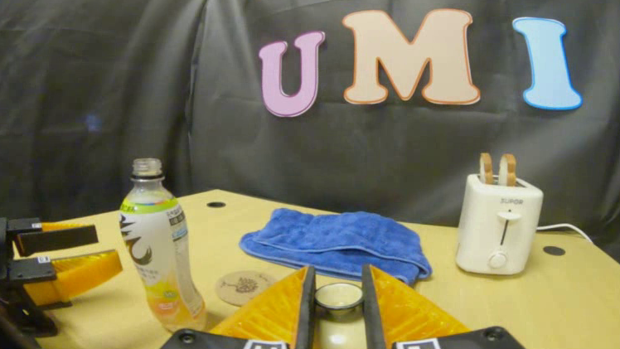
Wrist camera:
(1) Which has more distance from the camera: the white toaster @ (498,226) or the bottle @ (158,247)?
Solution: the white toaster
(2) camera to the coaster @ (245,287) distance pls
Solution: 331 mm
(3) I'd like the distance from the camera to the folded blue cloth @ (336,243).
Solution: 423 mm
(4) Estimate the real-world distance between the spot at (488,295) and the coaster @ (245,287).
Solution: 346 mm
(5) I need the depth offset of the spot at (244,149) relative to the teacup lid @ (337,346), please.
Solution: 843 mm
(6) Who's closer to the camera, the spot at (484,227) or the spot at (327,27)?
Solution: the spot at (484,227)
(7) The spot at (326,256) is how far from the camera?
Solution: 411 mm
